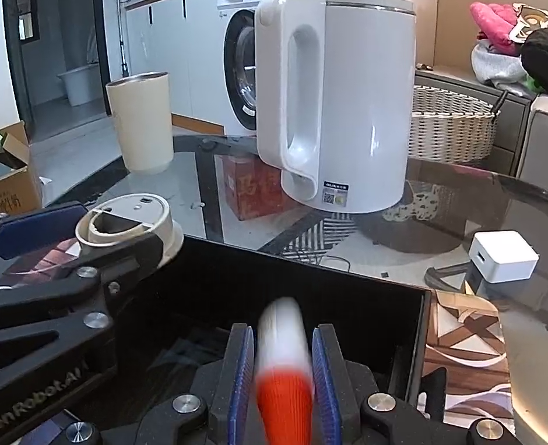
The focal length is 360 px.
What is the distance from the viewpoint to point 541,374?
0.180 meters

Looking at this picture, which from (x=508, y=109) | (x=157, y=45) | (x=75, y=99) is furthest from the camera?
(x=75, y=99)

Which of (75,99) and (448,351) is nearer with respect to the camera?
(448,351)

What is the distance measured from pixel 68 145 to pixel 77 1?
91.52 inches

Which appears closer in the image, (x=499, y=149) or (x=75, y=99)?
(x=499, y=149)

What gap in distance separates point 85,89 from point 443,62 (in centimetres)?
311.8

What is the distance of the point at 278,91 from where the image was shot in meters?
0.275

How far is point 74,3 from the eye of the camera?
3.013 meters

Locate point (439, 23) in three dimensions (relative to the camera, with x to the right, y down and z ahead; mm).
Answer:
(698, -872, 1244)

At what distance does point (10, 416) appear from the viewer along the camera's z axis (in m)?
0.056

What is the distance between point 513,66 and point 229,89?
43.13 inches

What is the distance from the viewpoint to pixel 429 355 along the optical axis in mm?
204

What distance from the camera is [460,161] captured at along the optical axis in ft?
2.788

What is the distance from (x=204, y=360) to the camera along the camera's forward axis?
0.205 metres

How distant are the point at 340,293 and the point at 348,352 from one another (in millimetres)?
44

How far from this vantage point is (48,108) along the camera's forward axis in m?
3.159

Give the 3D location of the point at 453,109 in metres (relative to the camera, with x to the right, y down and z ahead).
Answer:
(0.568, -0.371, 1.000)

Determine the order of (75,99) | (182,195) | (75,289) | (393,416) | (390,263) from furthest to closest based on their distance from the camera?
(75,99), (182,195), (390,263), (75,289), (393,416)

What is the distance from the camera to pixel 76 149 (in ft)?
6.442

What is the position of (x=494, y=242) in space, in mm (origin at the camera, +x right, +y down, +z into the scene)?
(196, 15, 276)

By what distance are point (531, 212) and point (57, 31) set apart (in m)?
4.790

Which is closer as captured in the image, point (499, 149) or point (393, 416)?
point (393, 416)

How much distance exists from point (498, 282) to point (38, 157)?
240.9cm
